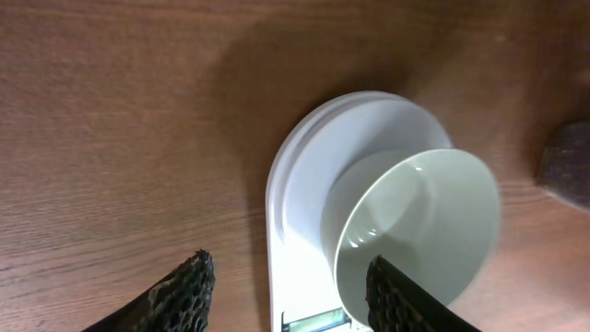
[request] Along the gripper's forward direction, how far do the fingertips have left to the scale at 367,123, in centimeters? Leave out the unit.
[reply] 11.6
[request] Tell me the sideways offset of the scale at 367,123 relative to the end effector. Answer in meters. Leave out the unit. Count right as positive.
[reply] 0.047
